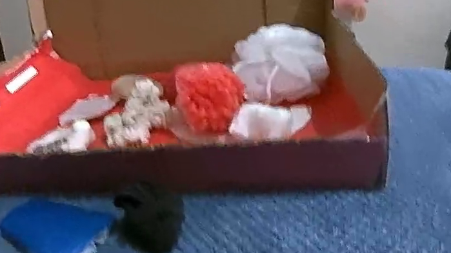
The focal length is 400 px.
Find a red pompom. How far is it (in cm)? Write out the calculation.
Pixel: (208, 100)
Edges: (174, 100), (245, 97)
Span in pixels = √((245 - 174)² + (100 - 97)²) = 71 px
Real span ≈ 5.5 cm
Depth = focal length · real span / span in pixels = 400 · 5.5 / 71 = 31.0 cm
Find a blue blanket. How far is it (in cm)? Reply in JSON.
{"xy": [433, 246], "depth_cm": 19.7}
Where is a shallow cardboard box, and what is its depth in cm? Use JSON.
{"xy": [162, 176], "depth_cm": 24.1}
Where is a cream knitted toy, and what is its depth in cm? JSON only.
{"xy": [136, 114], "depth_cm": 30.8}
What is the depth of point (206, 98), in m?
0.297
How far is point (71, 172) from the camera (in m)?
0.243
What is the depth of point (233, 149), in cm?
22.5
